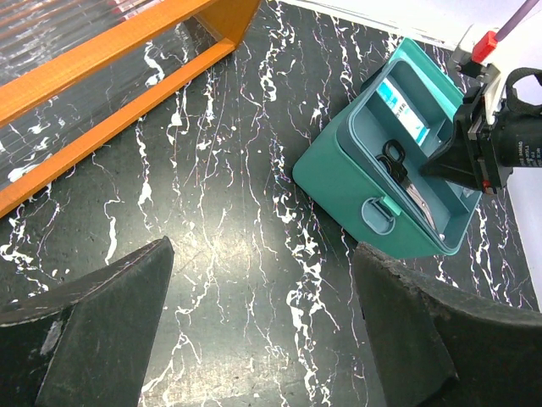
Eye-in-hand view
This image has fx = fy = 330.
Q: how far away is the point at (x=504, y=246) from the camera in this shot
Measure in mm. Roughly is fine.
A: 638
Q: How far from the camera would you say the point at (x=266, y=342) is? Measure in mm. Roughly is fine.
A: 413
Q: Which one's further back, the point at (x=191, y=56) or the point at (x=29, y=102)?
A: point at (x=191, y=56)
